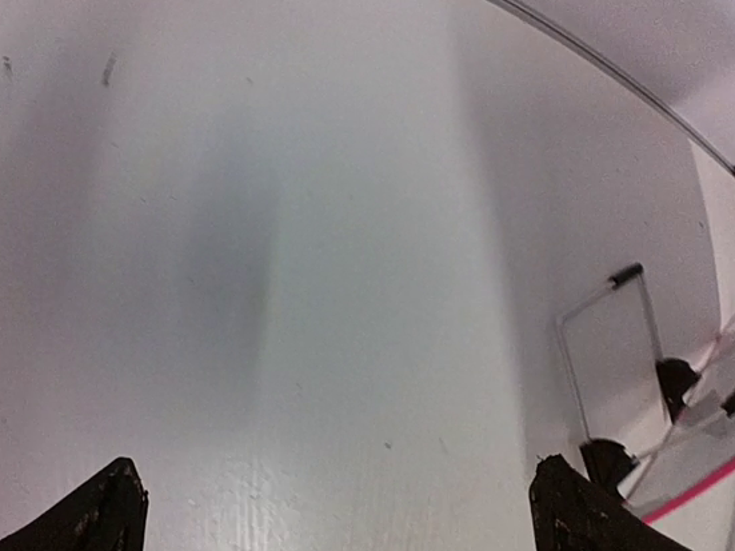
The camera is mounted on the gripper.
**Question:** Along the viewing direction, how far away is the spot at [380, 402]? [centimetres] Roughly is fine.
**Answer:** 25 cm

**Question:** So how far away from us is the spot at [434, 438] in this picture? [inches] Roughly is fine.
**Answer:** 10 in

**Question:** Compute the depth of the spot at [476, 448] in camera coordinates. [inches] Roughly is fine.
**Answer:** 11 in

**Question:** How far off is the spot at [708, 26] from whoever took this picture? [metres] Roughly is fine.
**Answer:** 0.39 m

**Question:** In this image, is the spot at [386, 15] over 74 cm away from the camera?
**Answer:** no

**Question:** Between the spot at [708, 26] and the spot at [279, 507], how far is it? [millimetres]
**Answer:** 651 mm

